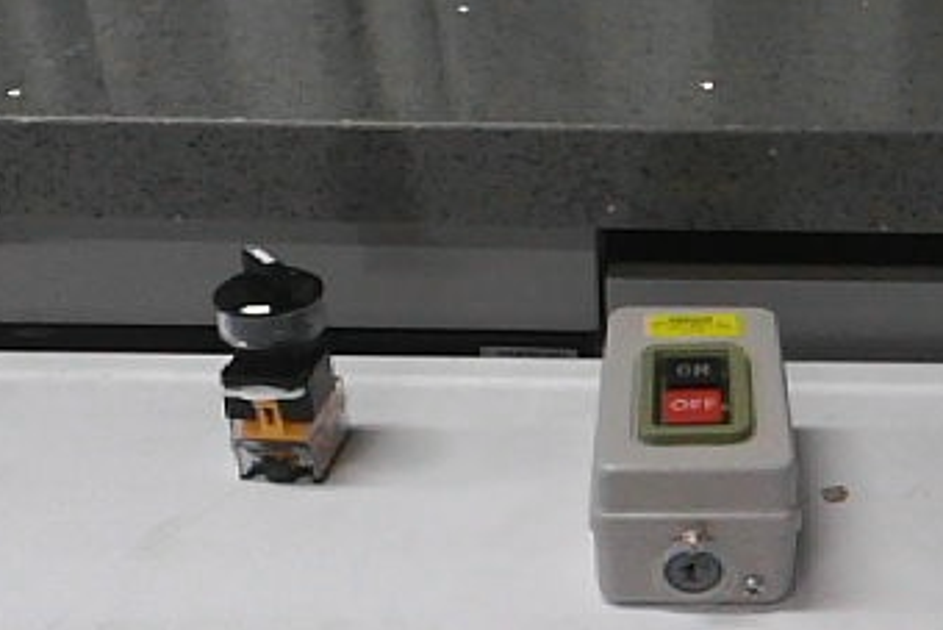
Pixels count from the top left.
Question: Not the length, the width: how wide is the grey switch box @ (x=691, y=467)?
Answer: 5.5 cm

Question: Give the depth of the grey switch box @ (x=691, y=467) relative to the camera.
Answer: 37.0 cm

